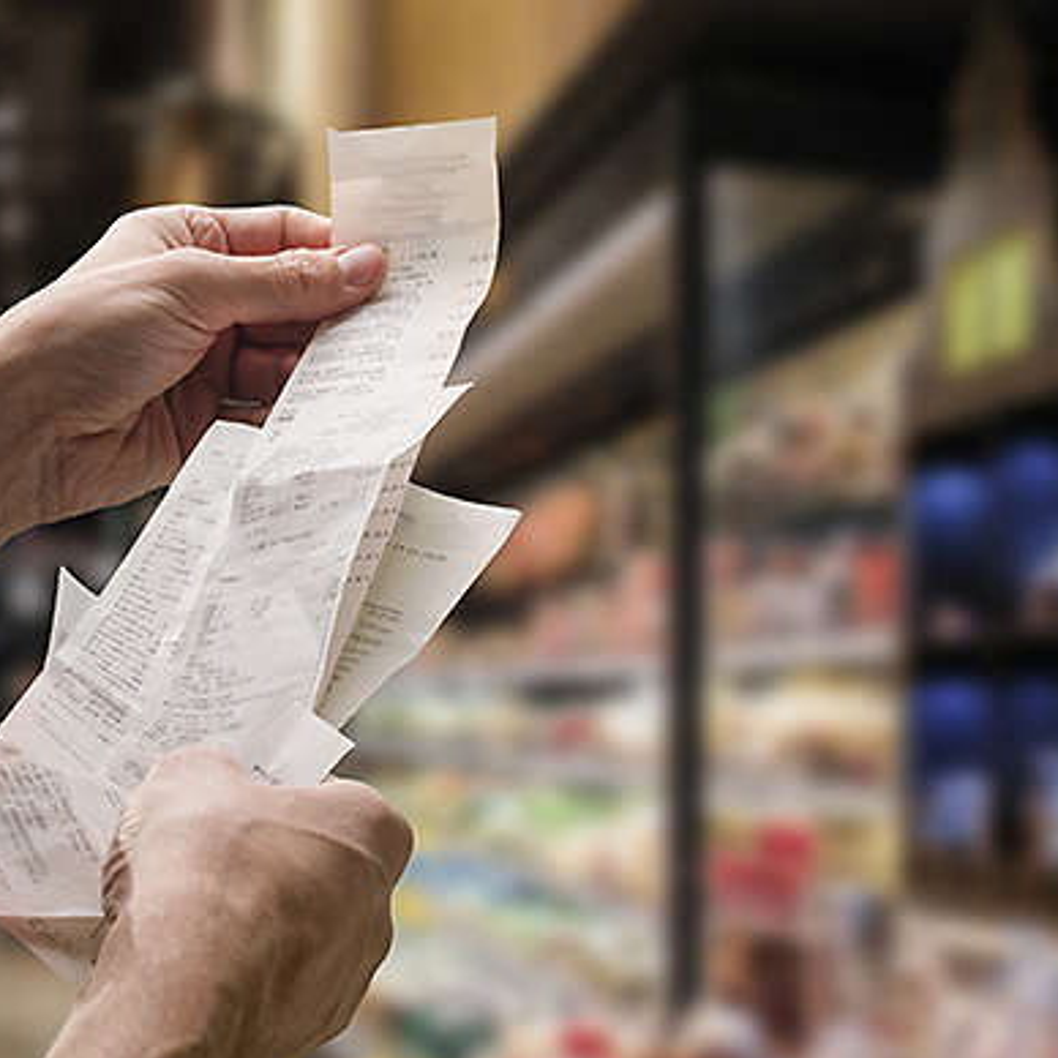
How wide must the gripper open to fit around the crumpled receipt at (252, 571)?
9.0 centimeters.
From where this photo was taken, how far away is the crumpled receipt at (252, 571)?
94.2 centimeters.
